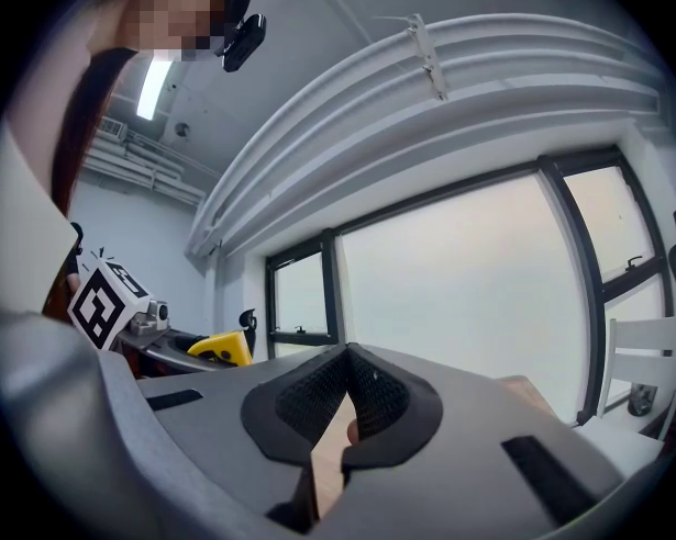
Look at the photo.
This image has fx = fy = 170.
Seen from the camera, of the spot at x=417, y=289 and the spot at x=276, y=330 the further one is the spot at x=276, y=330.
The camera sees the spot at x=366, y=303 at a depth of 1163 mm.
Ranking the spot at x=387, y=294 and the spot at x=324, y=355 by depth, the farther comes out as the spot at x=387, y=294.
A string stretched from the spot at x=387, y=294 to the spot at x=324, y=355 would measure 1045 mm.
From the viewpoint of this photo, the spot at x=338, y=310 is 1194 mm away.
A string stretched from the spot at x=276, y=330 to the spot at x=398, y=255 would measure 1425 mm.
